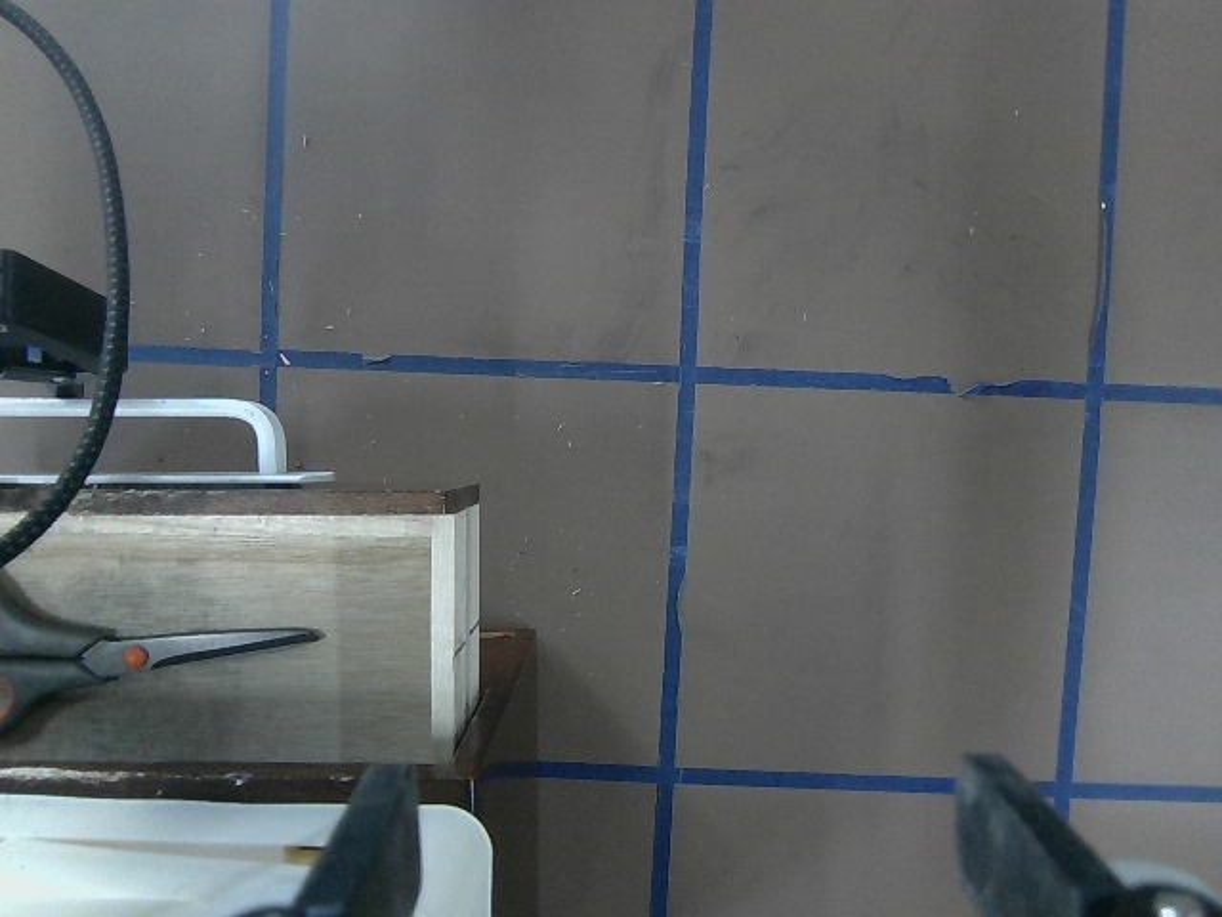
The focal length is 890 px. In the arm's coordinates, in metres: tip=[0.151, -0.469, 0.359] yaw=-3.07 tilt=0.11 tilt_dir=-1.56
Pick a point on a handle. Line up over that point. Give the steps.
Handle: at (27, 679)
Spot straight below the gripper: (638, 564)
Gap right in the picture ~ -0.270 m
Gap up in the picture ~ -0.028 m
Picture right, in the arm's axes = (cos(yaw), sin(yaw)) = (cos(-3.07), sin(-3.07)) = (-0.997, -0.072)
Picture up, in the arm's axes = (-sin(yaw), cos(yaw)) = (0.072, -0.997)
Move = gap right * picture right + gap up * picture up = -0.270 * (-0.997, -0.072) + (-0.028) * (0.072, -0.997) = (0.267, 0.047) m
New position = tip + move = (0.151, -0.469) + (0.267, 0.047) = (0.418, -0.422) m
Length of the move = sqrt(0.267**2 + 0.047**2) = 0.271 m
Lined up before moving (within 0.02 m)? 0.271 >= 0.02, so no
